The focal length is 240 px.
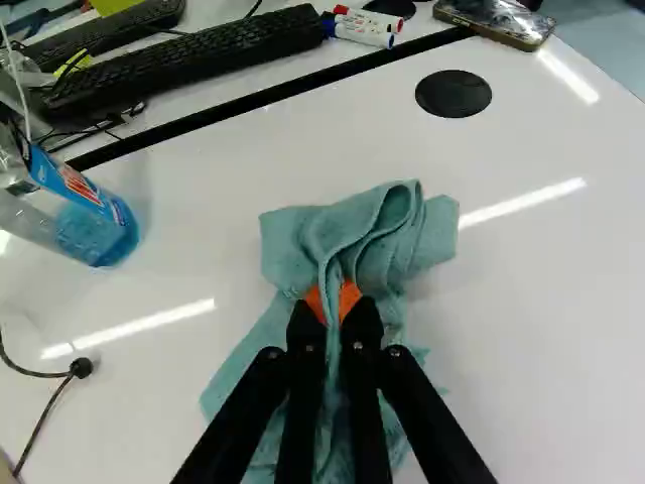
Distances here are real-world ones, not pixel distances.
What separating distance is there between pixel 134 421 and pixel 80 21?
92.5 centimetres

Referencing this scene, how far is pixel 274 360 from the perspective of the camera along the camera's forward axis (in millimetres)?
121

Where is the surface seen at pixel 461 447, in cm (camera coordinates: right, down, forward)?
(4.5, 6.9, 8.2)

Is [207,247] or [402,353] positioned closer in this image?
[402,353]

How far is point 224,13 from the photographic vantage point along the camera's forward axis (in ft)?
1.503

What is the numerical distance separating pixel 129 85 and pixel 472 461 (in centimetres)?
54.2

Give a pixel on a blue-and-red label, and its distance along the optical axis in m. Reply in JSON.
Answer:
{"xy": [78, 189], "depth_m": 0.215}

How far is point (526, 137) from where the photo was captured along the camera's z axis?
0.849 ft

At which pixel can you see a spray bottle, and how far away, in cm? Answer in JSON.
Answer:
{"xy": [95, 236], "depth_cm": 22.7}

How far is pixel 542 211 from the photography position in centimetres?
22.3

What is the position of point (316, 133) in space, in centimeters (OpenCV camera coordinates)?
(-1.8, -14.7, 30.1)

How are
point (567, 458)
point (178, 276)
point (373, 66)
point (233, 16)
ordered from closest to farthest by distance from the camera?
1. point (567, 458)
2. point (178, 276)
3. point (373, 66)
4. point (233, 16)

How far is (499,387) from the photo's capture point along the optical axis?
17.3cm

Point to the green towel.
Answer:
(337, 236)

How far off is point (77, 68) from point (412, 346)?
703mm

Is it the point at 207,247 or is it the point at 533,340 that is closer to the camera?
the point at 533,340

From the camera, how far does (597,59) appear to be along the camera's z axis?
1.342m

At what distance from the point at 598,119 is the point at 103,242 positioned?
543 mm

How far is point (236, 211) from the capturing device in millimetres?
268

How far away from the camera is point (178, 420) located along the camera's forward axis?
19.0 cm
